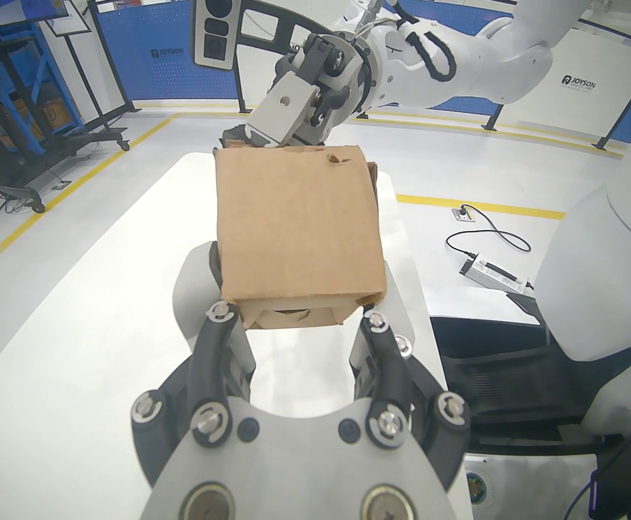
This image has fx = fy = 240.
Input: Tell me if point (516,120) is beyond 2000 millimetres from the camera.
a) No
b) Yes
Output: b
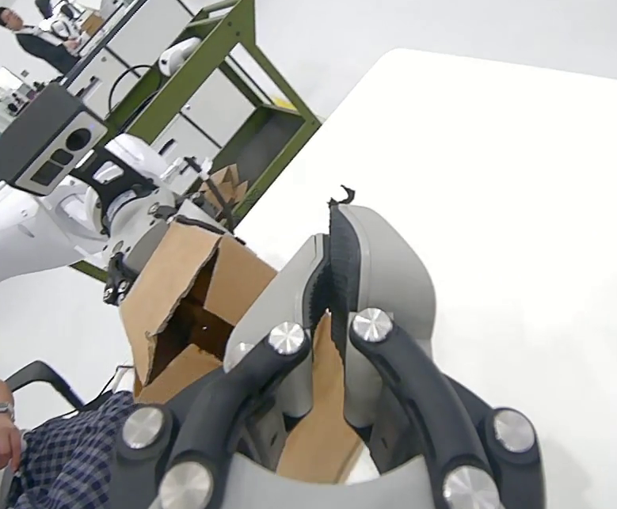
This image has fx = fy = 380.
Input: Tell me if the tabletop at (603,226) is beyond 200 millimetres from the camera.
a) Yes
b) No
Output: a
